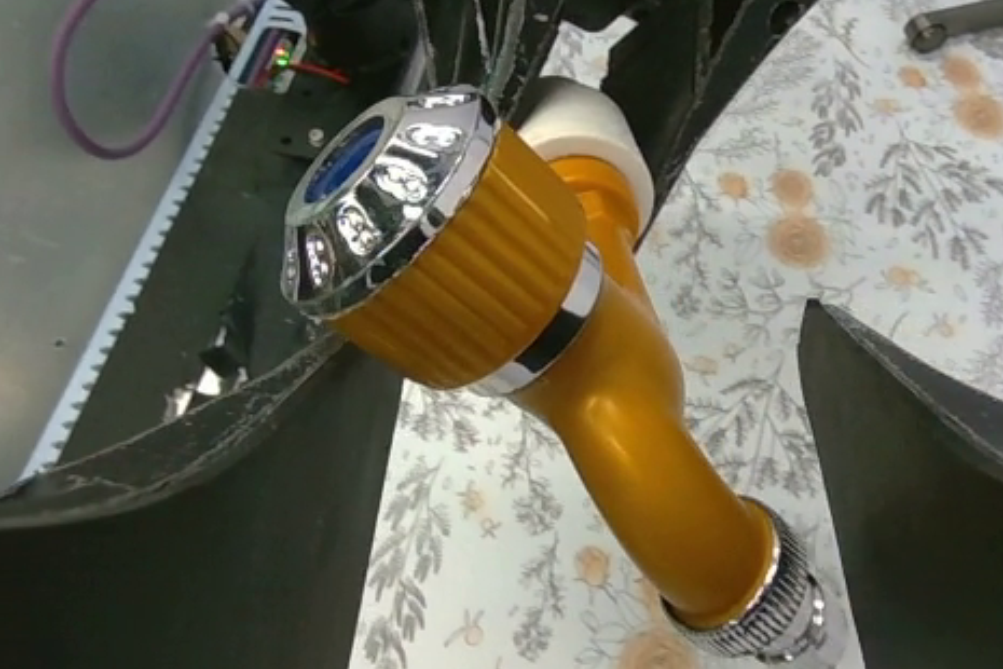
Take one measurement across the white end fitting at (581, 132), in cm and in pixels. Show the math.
Actual size ≈ 3.4 cm
Edges: (536, 99), (653, 184)
Size in the image = √((653 - 536)² + (184 - 99)²) = 145 px
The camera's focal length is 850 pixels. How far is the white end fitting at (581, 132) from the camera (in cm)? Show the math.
Distance from the camera = focal length × actual size / size in the image = 850 × 3.4 / 145 = 19.9 cm
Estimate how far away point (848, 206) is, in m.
0.55
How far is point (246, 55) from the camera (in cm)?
58.5
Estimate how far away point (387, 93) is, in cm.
56.4
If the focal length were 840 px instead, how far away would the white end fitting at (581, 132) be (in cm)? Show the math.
Distance from the camera = focal length × actual size / size in the image = 840 × 3.4 / 145 = 19.7 cm
